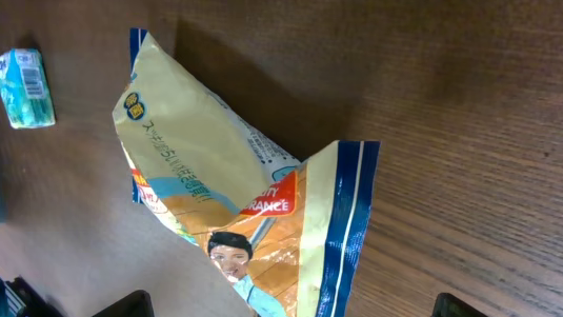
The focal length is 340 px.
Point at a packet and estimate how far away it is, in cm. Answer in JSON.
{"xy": [19, 71], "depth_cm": 34.1}
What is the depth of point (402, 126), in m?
0.162
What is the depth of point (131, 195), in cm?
31.6
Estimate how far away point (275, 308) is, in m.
0.140
